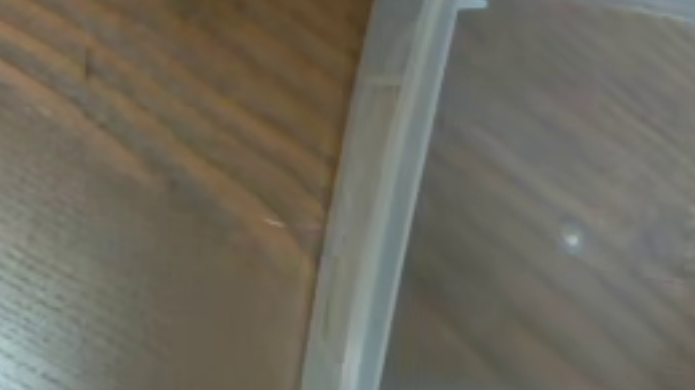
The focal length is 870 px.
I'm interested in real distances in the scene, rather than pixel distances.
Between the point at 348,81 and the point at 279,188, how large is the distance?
0.135 ft

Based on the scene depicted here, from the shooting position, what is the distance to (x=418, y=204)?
29.6 centimetres

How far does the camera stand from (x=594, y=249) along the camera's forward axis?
0.314m

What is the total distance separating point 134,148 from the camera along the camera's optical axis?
0.270 m

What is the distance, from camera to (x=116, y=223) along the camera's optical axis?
27.2cm

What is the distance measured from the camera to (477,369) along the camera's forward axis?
0.310 m

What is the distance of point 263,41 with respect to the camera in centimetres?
27.6

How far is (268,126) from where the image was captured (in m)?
0.280

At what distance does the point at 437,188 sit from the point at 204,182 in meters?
0.078

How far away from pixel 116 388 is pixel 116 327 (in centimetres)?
2.1

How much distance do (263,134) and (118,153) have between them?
1.82 inches

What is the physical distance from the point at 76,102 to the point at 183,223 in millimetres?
50

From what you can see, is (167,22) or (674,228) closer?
(167,22)

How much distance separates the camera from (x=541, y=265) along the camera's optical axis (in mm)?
310

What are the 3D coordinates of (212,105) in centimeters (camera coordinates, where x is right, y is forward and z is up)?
(-4.3, 27.5, 2.8)

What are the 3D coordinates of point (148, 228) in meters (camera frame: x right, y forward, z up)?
(-0.065, 0.275, -0.011)

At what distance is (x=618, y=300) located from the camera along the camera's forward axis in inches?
12.57

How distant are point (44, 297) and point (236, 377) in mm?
69

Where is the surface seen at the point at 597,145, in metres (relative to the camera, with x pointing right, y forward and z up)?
(0.084, 0.309, 0.016)
